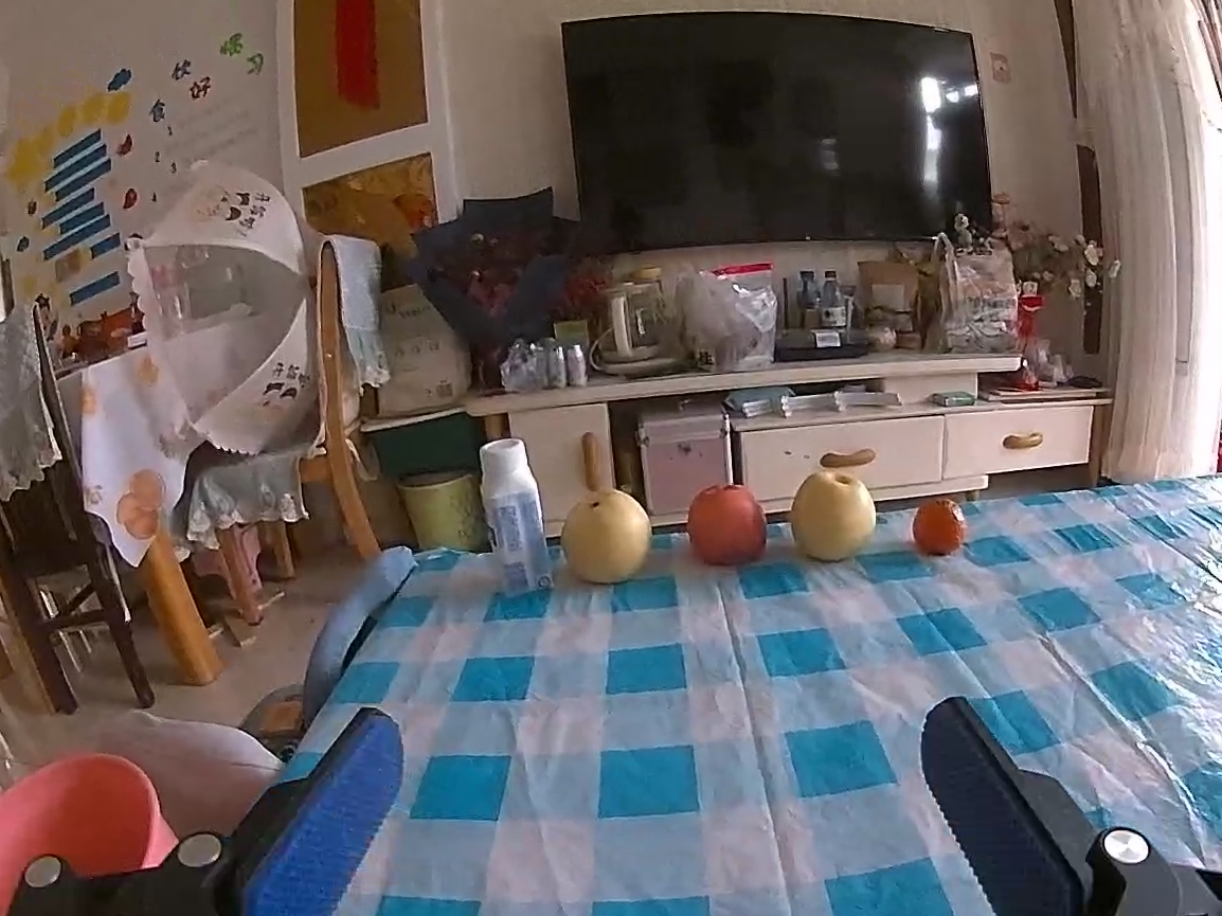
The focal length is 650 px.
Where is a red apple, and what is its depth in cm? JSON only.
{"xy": [725, 518], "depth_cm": 57.4}
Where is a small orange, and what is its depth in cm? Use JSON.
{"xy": [937, 527], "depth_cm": 55.7}
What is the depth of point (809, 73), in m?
1.435
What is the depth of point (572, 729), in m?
0.398
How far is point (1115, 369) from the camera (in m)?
1.576
